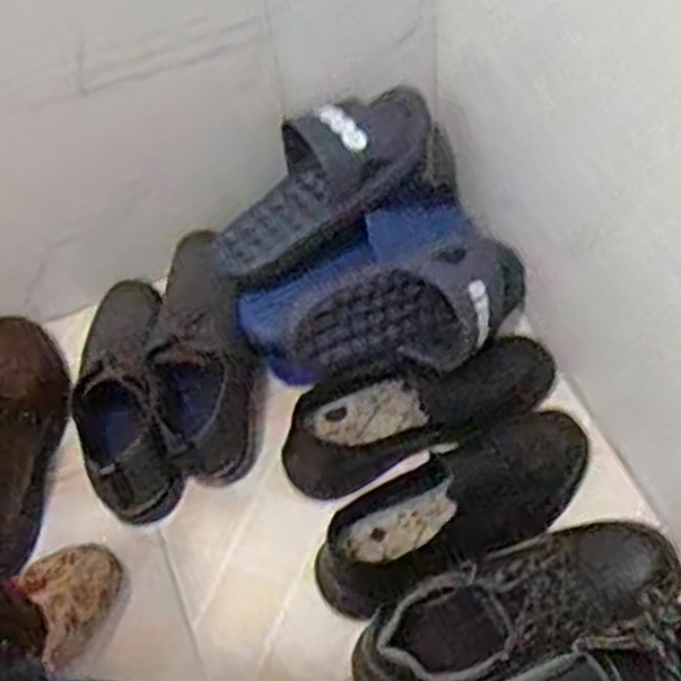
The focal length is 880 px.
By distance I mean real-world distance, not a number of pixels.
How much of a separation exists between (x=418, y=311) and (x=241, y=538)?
26.9 centimetres

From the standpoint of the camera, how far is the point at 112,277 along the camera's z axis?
997 mm

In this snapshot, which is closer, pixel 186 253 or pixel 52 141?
pixel 52 141

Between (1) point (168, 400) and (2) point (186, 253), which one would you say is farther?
(2) point (186, 253)

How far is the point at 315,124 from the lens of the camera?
852mm

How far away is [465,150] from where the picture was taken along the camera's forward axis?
902 mm

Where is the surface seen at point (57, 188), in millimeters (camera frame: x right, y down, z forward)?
(-283, -153, 907)

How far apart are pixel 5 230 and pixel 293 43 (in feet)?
1.159

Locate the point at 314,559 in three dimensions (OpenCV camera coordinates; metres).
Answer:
(-0.023, 0.197, 0.805)

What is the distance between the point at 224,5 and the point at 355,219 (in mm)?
225

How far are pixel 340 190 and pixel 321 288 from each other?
0.104 metres

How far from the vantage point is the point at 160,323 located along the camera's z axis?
2.857 ft

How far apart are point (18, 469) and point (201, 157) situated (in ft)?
1.151

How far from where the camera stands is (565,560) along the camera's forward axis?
71.2cm

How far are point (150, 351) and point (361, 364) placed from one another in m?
0.200

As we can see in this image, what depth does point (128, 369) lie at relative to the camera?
2.795 ft

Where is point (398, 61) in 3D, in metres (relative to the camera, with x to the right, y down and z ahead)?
(0.060, -0.290, 0.909)

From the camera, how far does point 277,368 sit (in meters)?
0.832

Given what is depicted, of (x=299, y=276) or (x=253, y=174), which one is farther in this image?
(x=253, y=174)

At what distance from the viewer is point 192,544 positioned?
84.5 cm

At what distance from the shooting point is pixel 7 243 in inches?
37.00
